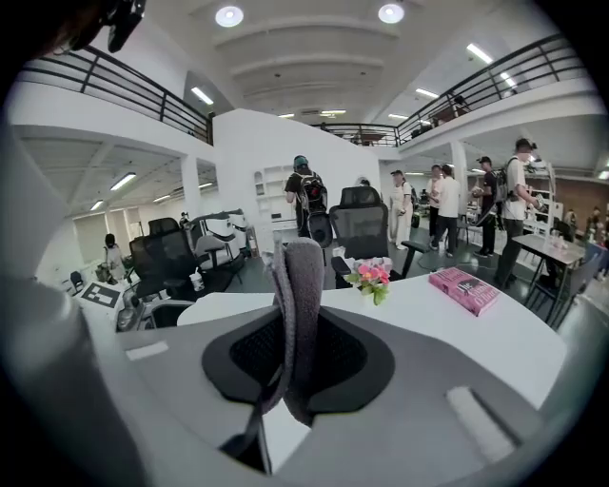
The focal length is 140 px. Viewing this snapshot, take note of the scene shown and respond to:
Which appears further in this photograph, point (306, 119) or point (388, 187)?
point (306, 119)

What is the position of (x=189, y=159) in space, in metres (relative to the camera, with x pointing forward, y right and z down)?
(2.220, -2.264, -1.568)

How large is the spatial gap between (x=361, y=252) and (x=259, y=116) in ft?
12.252

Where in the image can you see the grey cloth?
[302,296]

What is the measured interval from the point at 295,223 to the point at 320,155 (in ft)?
5.599

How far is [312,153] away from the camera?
295.9cm

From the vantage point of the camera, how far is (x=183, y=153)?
6.675 ft

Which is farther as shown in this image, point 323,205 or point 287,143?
point 287,143

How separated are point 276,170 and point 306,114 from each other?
5769 mm

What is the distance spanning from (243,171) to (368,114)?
23.209ft

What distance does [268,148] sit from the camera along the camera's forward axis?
2.907 meters

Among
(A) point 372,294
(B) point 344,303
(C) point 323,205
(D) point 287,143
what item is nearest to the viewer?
(A) point 372,294

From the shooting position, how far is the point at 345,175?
3.108m

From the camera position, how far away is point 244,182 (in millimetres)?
3074

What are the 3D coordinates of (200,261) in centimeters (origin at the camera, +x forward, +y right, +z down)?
(180.6, -148.4, 33.8)

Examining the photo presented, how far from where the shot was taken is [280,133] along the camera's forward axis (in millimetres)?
2838

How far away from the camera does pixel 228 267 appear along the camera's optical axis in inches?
83.10

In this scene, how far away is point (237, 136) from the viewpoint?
9.317ft
